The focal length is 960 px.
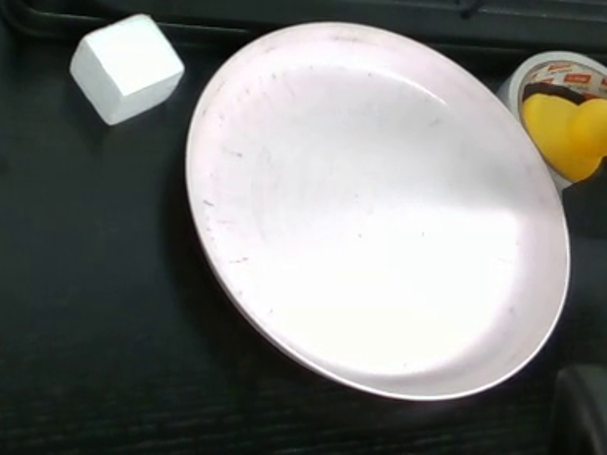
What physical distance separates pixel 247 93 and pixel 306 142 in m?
0.037

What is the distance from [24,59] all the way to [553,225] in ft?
0.849

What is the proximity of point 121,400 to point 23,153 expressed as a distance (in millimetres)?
114

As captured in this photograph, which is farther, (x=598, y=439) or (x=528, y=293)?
(x=528, y=293)

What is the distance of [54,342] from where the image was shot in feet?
1.208

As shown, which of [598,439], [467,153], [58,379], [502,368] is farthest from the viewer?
[467,153]

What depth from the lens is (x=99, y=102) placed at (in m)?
0.419

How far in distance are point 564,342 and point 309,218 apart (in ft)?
0.442

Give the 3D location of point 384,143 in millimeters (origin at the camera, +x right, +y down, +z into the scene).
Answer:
(40, -41, 473)

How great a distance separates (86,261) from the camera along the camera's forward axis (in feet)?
1.276

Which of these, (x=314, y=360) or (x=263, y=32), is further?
(x=263, y=32)

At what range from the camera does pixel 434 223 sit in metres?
0.462

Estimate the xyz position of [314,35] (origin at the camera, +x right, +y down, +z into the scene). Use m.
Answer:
(0.005, -0.094, 0.468)

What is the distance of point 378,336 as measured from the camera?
0.421 metres

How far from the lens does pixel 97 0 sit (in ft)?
1.398

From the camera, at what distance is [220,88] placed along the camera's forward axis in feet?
1.424

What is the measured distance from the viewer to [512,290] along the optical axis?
18.00 inches

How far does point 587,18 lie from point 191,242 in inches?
10.79

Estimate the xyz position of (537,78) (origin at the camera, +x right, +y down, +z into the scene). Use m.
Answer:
(0.125, -0.080, 0.523)

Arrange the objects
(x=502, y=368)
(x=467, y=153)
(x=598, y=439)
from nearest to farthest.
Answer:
(x=598, y=439)
(x=502, y=368)
(x=467, y=153)

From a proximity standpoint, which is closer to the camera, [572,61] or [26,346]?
[26,346]

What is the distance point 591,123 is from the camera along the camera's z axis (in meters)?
0.485

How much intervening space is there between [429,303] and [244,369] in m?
0.096
